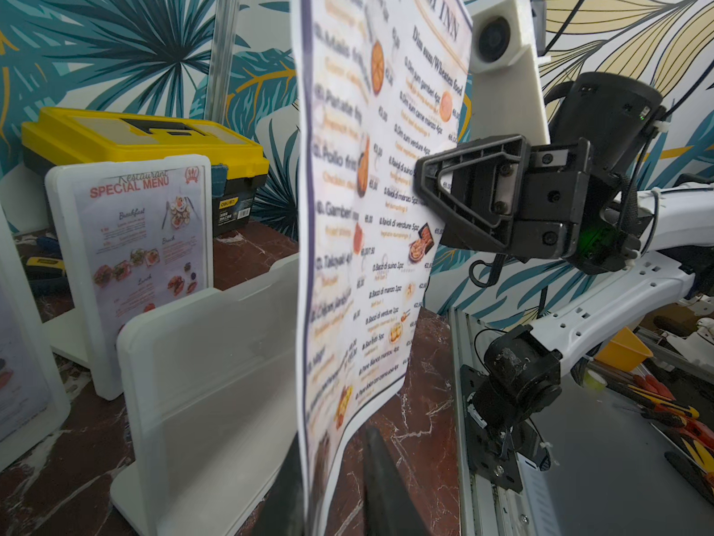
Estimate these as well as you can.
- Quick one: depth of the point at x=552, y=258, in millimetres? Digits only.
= 185
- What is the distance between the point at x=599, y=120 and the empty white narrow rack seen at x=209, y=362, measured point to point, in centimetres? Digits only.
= 31.5
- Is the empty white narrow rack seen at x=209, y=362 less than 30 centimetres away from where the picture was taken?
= Yes
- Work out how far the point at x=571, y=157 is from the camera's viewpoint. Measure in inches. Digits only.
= 7.4
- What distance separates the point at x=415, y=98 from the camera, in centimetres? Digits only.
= 13.6
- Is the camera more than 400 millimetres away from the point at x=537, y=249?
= No
